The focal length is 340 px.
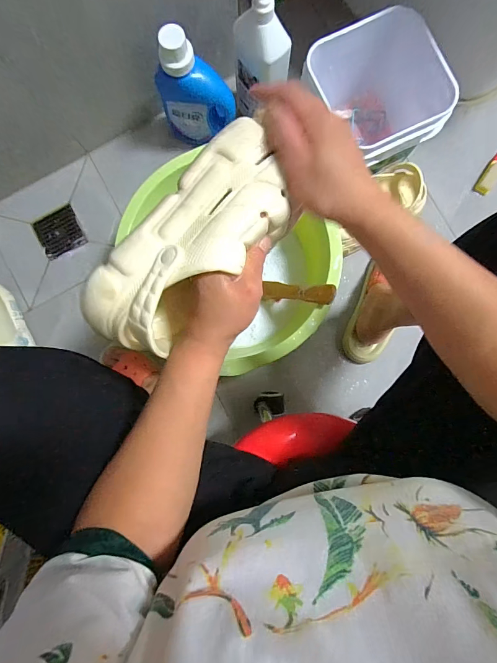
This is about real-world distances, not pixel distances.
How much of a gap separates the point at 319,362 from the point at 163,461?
1.575ft

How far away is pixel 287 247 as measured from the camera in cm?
69.5

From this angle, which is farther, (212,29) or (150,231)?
(212,29)

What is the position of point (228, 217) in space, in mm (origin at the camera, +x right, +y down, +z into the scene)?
(-16, -93, 280)

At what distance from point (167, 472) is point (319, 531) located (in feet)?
0.426

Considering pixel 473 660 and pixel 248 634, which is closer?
pixel 473 660

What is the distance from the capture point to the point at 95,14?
58.0 cm

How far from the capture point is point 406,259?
26.8 cm

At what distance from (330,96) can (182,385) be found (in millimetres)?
778

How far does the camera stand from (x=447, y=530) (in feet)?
0.678

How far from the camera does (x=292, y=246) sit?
693mm

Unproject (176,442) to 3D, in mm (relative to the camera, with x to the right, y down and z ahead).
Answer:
(-61, 95, 295)

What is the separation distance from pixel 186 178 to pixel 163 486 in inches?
10.35

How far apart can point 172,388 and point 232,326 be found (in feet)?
0.247

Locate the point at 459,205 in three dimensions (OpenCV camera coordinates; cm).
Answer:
(44.9, -26.8, 73.1)

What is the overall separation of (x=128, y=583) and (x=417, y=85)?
810mm

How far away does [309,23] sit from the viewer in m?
0.802

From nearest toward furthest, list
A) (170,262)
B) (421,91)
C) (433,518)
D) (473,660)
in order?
(473,660) < (433,518) < (170,262) < (421,91)

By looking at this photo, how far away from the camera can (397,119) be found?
695mm

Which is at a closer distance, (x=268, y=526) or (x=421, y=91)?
(x=268, y=526)

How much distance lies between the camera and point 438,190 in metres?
0.747

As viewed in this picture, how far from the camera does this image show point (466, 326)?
259mm

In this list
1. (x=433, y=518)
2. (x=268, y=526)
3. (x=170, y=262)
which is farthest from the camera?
(x=170, y=262)
